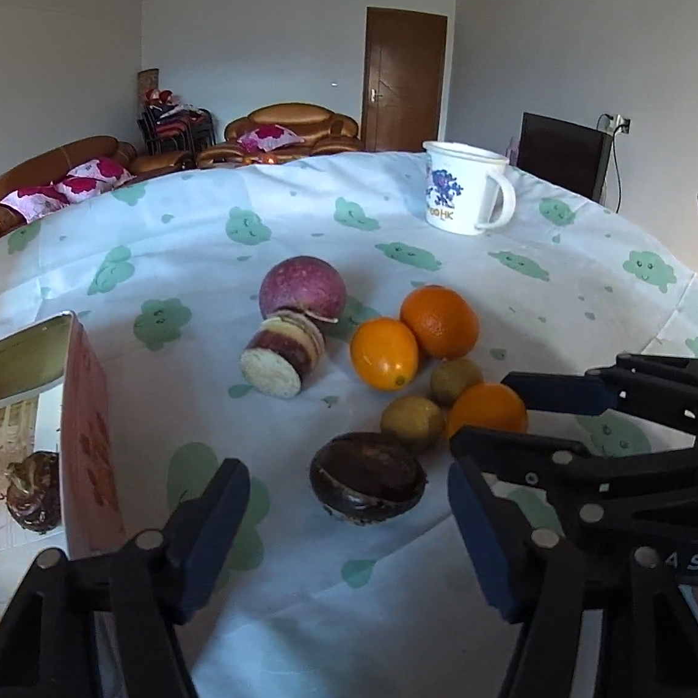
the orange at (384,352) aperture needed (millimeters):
34
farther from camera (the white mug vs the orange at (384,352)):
white mug
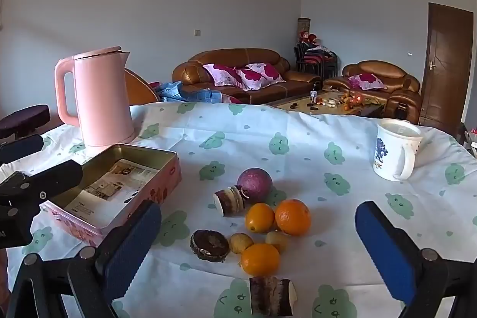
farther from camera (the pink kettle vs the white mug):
pink kettle
